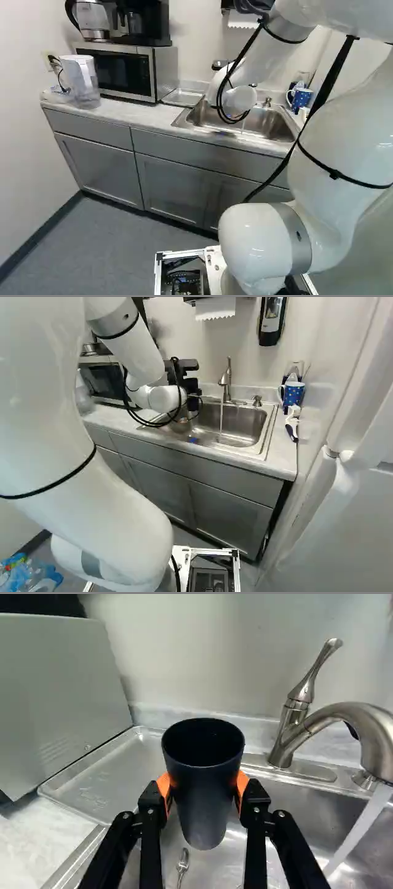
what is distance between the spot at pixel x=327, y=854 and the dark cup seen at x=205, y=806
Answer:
0.458 m
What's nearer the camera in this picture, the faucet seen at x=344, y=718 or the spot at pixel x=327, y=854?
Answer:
The faucet seen at x=344, y=718
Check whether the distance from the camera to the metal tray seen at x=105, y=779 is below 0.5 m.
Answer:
Yes
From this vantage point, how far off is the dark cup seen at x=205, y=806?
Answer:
0.139 m
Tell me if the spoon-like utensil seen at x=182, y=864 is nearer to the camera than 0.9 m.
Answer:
Yes
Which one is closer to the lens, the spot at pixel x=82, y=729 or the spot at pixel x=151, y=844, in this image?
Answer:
The spot at pixel x=151, y=844
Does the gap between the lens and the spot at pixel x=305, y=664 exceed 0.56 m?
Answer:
No
